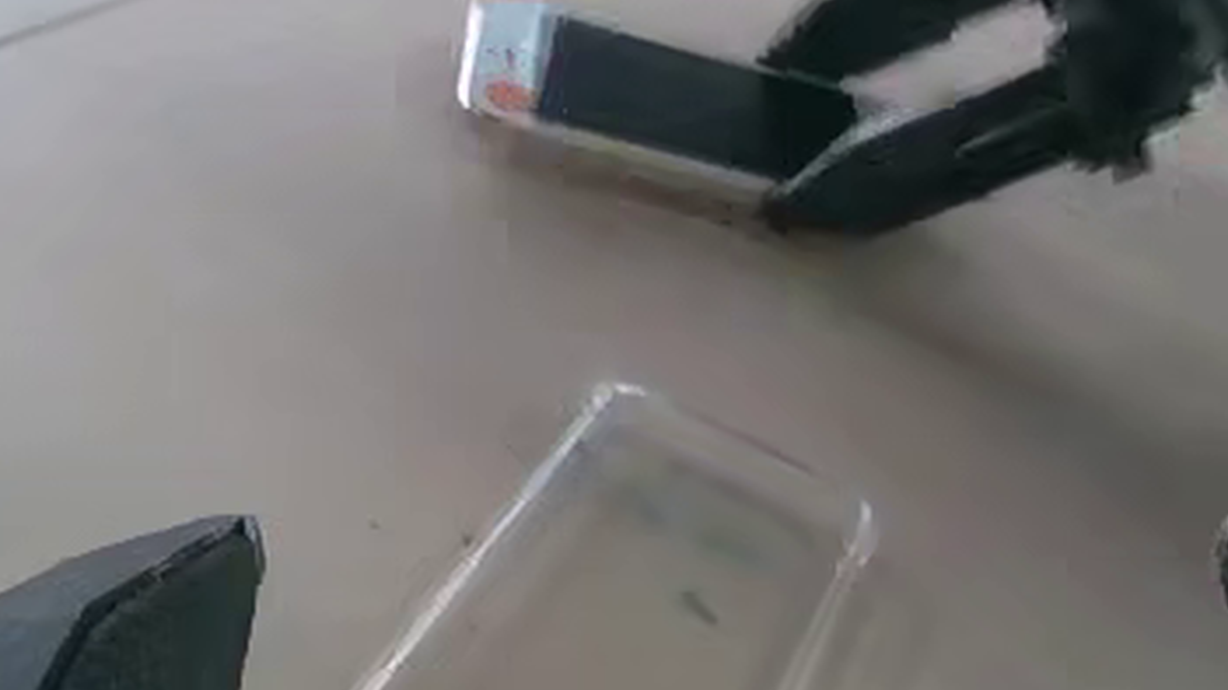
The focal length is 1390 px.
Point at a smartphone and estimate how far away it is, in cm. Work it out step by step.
Position in the image: (683, 117)
Endpoints: (465, 51), (819, 151)
Apparent span = sqrt((819 - 465)^2 + (151 - 51)^2) = 368 px
Physical span ≈ 9.0 cm
Depth = focal length * physical span / apparent span = 1390 * 9.0 / 368 = 34.0 cm
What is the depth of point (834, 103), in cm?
35.1
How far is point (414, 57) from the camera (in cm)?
35.2
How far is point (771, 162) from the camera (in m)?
0.34
